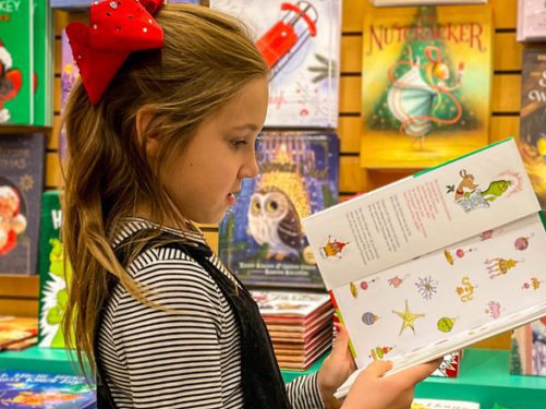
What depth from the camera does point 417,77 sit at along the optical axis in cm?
252

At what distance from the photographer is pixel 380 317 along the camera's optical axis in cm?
166

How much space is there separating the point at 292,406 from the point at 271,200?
970mm

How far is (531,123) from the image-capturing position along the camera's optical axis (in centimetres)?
244

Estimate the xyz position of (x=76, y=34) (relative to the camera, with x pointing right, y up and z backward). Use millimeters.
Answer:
(-275, 238, -1473)

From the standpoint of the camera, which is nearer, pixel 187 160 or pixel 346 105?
pixel 187 160

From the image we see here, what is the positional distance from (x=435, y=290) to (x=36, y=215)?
5.03 ft

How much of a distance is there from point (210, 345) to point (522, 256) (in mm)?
559

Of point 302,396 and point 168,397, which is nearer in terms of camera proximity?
point 168,397

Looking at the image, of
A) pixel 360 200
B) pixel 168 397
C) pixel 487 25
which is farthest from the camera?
pixel 487 25

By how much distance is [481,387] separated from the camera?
87.4 inches

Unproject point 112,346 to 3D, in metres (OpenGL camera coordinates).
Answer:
(-0.22, -0.19, -1.38)

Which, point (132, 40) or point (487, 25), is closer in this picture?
point (132, 40)

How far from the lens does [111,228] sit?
146 centimetres

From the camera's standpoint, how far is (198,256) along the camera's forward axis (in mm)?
1411

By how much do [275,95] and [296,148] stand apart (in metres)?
0.15

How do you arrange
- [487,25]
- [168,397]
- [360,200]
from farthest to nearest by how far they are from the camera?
[487,25] > [360,200] > [168,397]

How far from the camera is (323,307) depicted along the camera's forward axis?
97.4 inches

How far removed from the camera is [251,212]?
8.71ft

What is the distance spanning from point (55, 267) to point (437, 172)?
1.43 meters

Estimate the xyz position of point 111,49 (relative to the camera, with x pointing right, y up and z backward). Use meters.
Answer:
(-0.22, 0.21, -1.44)

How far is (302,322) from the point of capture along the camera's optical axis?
91.1 inches

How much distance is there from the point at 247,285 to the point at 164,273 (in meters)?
1.29
